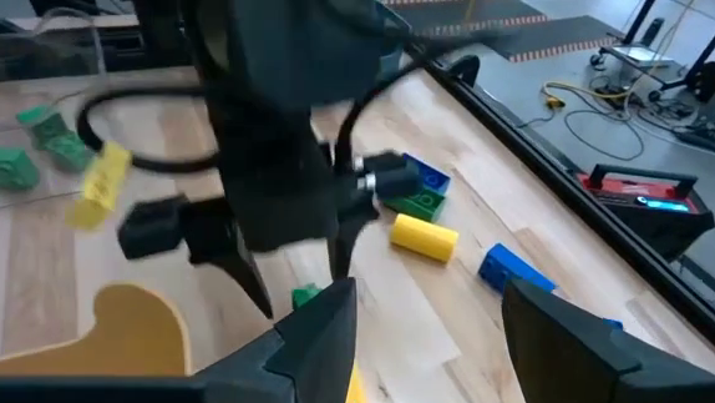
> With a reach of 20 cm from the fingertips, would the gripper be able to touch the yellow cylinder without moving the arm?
No
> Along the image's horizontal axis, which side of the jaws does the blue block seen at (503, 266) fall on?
Right
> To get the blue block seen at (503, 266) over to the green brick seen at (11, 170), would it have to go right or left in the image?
Left
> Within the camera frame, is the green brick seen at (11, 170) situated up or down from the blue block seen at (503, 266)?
Up
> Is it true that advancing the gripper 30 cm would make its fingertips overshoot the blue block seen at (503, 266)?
Yes
